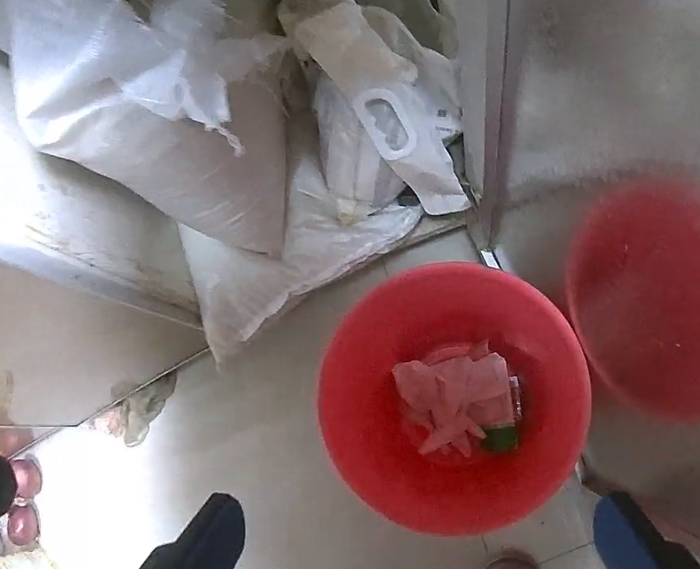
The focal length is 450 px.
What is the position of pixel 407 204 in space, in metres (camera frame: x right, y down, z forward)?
(0.057, -0.083, 0.454)

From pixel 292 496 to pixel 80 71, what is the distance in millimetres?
595

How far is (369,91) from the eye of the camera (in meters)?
0.326

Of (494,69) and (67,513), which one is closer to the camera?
(494,69)

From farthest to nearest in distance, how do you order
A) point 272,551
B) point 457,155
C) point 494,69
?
1. point 272,551
2. point 457,155
3. point 494,69

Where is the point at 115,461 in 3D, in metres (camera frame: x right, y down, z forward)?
(-0.442, 0.297, 0.695)

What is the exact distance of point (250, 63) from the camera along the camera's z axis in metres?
0.287

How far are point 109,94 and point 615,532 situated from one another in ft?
1.111

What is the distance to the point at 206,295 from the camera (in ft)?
1.693

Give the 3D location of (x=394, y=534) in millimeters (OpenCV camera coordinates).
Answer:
(55, 350, 558)

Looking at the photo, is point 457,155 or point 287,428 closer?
point 457,155

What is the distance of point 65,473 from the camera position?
2.371ft

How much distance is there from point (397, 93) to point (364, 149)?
69 mm

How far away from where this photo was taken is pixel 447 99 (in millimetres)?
328

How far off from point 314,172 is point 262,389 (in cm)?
34.6

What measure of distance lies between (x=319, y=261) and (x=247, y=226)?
8.7cm

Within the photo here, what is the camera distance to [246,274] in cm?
49.8

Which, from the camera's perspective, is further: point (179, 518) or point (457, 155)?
point (179, 518)

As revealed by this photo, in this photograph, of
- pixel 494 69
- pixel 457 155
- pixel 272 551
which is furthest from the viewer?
pixel 272 551

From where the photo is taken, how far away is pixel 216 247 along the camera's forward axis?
0.522 meters

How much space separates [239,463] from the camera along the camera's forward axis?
63.7 centimetres

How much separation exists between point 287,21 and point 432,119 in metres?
0.140

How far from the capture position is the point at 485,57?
0.214 meters
